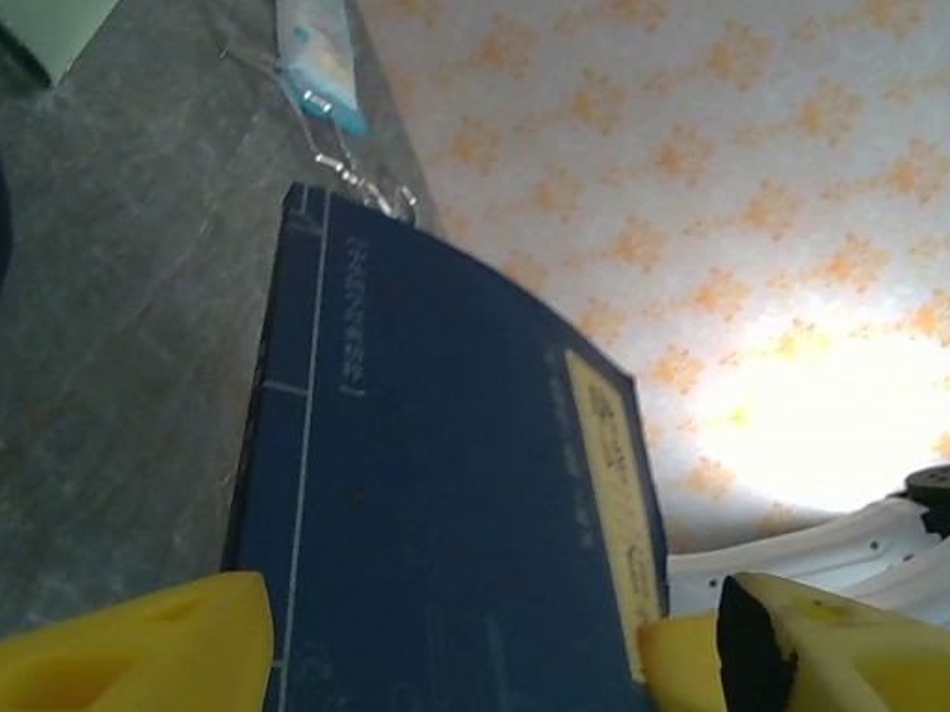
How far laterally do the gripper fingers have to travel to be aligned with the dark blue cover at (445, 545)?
Left: 0.4 in
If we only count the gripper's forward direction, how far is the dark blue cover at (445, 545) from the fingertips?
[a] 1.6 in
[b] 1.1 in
b
